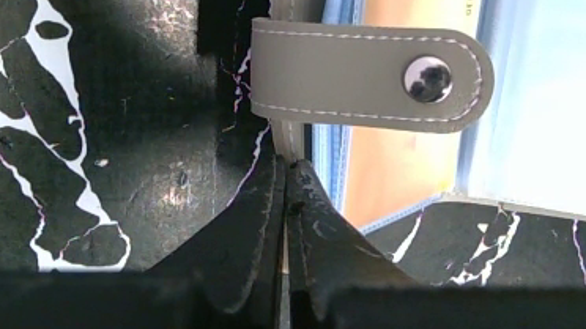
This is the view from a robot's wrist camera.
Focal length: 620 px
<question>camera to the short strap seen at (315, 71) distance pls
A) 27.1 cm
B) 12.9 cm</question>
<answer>B</answer>
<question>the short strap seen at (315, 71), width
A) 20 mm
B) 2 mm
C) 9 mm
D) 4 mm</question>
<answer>A</answer>
